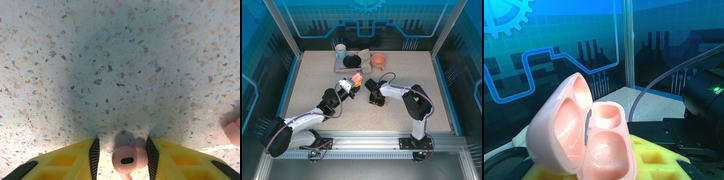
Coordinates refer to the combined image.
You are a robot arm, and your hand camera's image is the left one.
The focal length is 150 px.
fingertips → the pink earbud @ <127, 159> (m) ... 0.012
